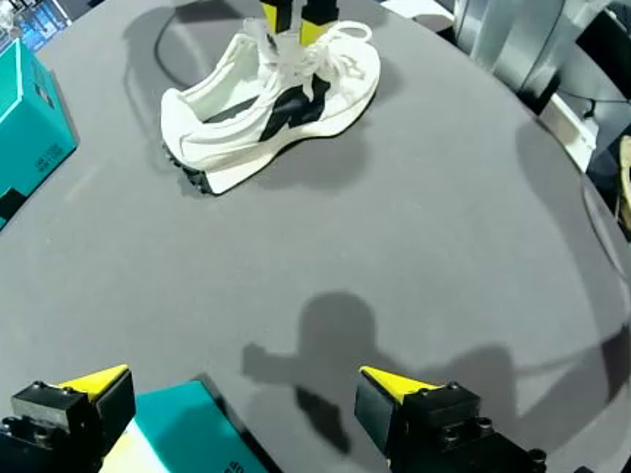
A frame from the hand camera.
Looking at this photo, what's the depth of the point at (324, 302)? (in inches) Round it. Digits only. 12
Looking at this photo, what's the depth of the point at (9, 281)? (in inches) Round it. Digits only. 11
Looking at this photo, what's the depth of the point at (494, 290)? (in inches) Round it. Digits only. 12
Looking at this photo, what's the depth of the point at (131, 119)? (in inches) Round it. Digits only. 15
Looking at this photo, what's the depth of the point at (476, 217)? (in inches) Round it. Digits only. 13
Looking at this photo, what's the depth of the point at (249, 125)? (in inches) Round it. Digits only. 11
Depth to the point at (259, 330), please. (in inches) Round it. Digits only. 11
